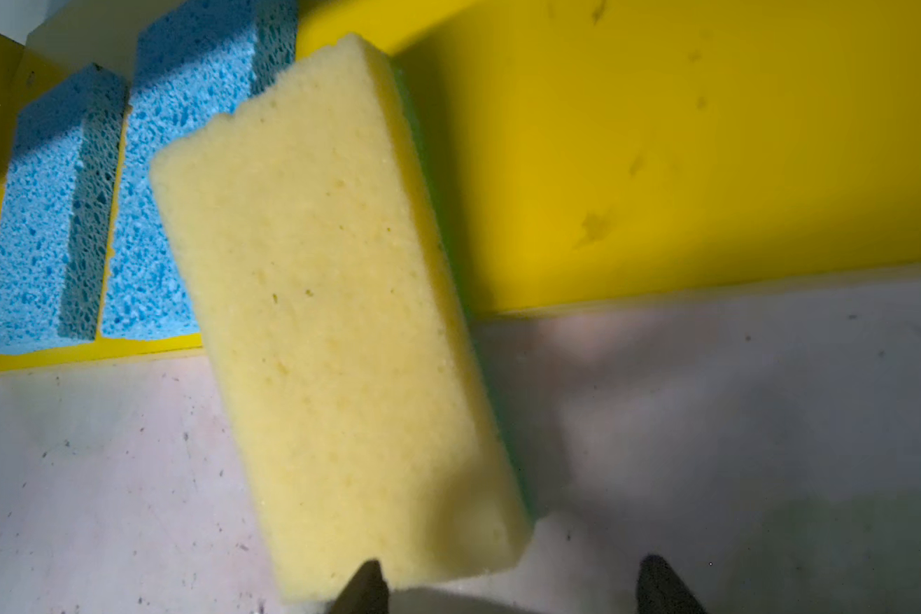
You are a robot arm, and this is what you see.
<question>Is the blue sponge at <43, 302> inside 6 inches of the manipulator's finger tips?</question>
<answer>nope</answer>
